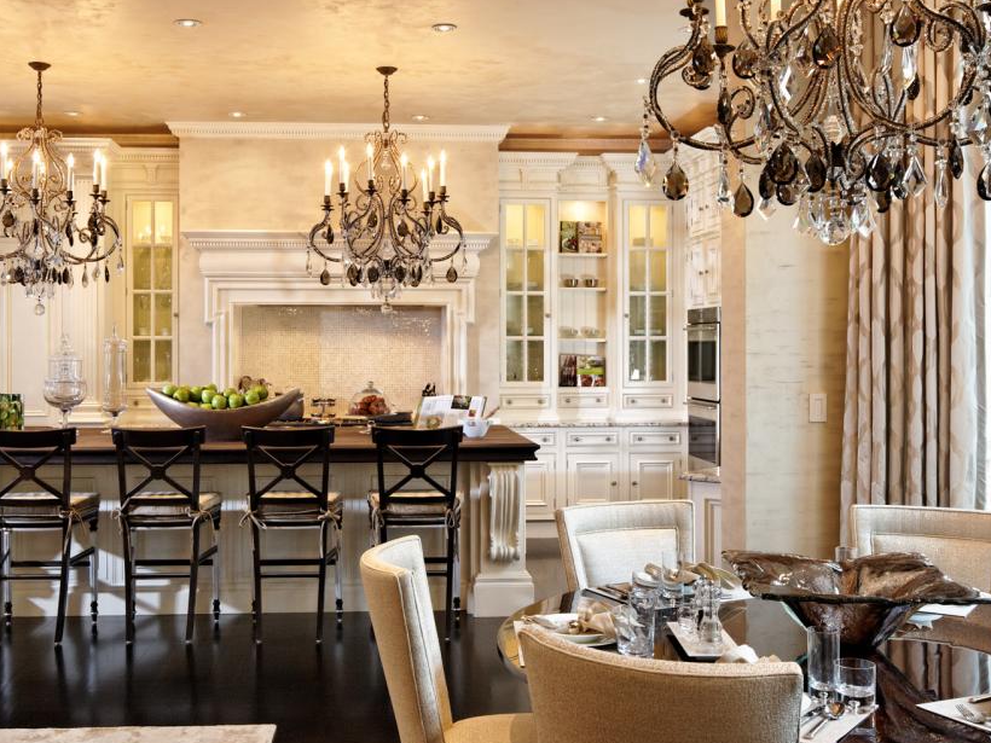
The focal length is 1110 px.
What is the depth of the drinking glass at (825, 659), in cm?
209.4
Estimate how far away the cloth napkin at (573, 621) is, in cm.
247.3
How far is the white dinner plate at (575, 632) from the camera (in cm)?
249.6
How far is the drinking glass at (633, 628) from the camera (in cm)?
224.2
